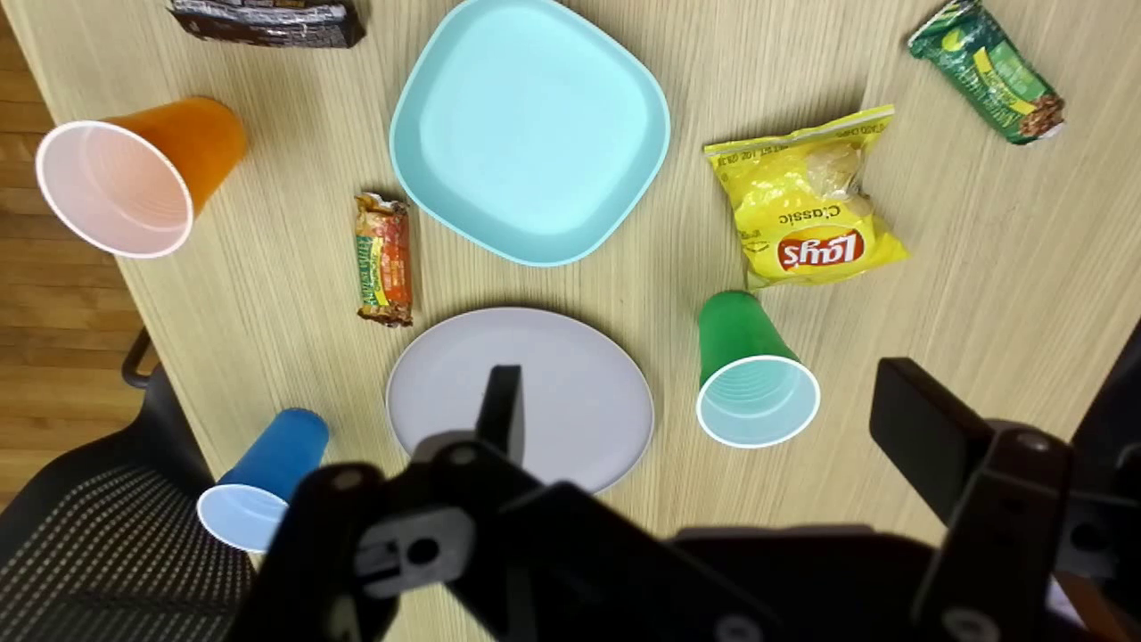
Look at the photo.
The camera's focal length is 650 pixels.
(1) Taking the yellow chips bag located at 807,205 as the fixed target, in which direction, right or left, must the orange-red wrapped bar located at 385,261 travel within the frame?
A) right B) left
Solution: A
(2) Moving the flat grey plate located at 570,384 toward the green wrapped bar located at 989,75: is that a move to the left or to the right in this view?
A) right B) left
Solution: A
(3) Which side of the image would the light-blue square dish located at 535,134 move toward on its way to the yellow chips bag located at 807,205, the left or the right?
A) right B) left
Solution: A
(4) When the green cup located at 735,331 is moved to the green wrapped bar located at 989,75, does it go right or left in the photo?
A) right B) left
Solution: A
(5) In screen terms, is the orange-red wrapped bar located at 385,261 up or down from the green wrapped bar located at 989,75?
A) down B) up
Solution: A
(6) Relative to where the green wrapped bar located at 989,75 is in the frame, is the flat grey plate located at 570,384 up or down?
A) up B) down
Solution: B
